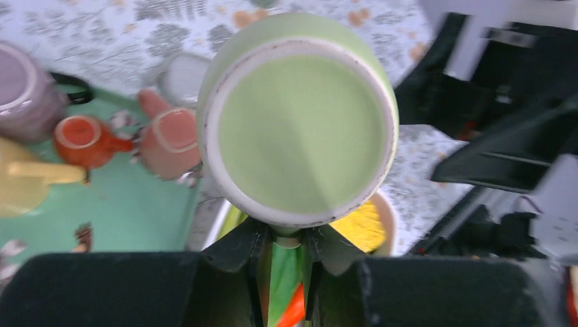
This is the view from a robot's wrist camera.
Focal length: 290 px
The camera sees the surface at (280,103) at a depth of 0.076 m.
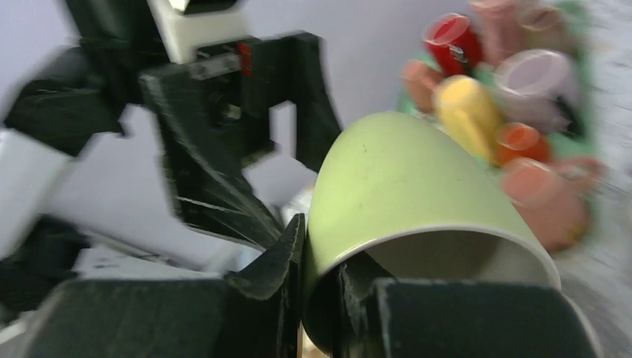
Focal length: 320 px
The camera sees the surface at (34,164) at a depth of 0.263 m.
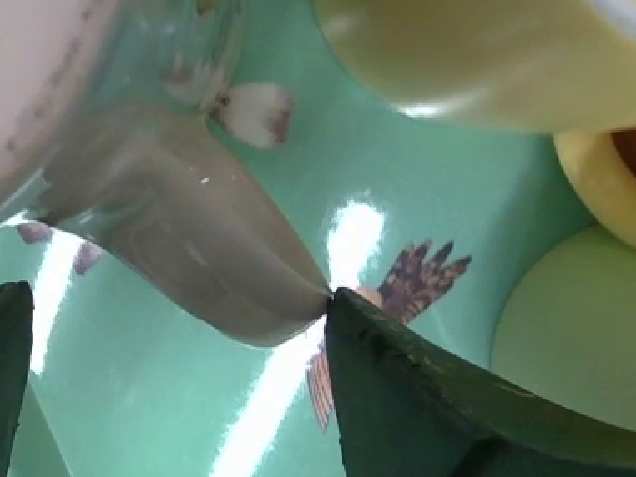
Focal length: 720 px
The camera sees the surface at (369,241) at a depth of 0.204 m.
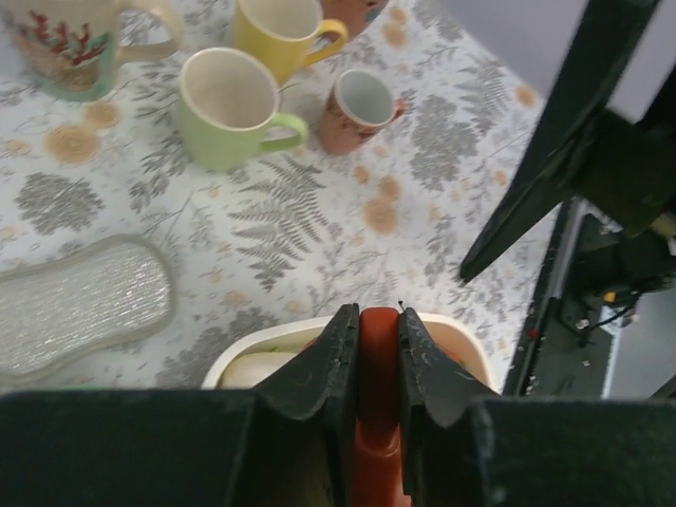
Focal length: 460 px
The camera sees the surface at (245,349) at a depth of 0.360 m.
